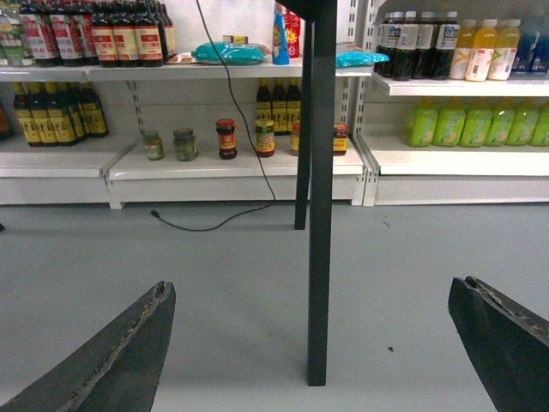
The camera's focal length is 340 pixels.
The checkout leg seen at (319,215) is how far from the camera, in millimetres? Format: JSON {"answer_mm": 602}
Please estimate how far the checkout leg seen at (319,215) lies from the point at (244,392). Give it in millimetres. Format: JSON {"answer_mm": 385}
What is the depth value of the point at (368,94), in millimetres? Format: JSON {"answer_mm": 1458}
